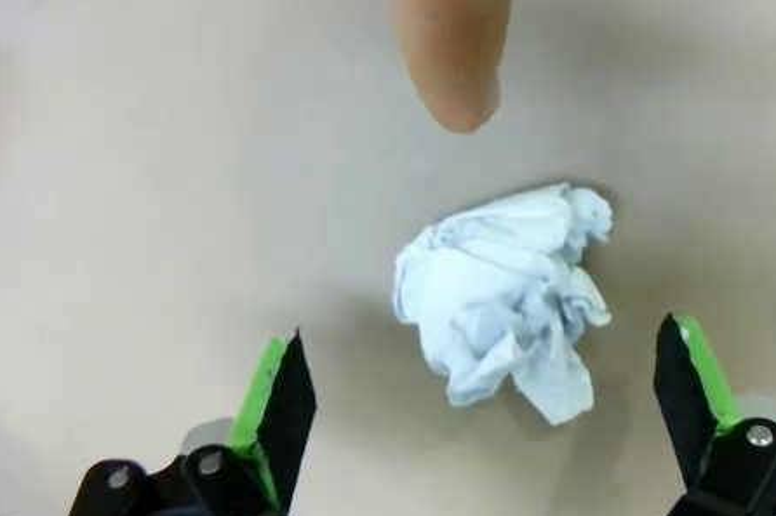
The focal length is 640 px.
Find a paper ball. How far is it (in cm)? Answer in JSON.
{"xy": [505, 294], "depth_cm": 14.6}
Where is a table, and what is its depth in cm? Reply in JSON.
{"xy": [138, 131], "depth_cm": 18.6}
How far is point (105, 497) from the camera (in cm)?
8.1
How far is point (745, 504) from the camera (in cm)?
7.9
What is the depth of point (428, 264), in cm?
15.1
